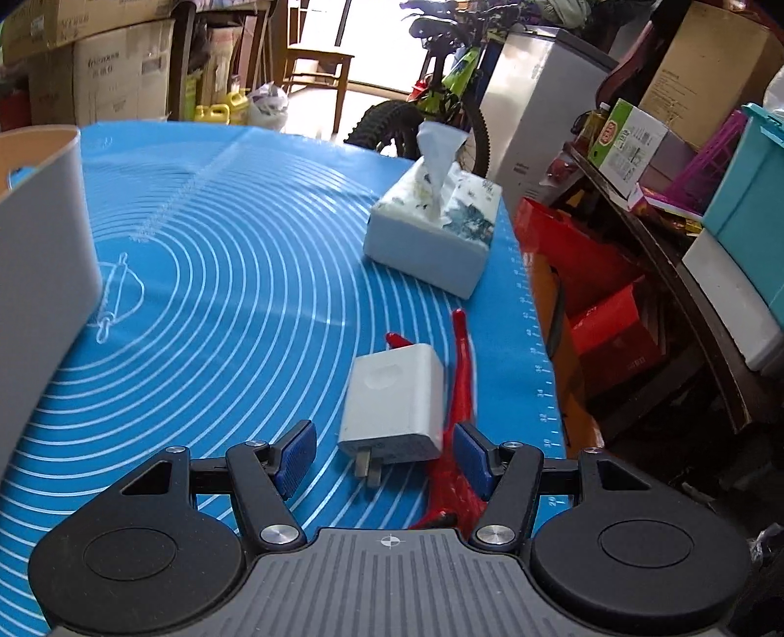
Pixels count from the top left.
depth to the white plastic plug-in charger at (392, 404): 16.0 centimeters
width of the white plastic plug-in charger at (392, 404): 4.7 centimeters
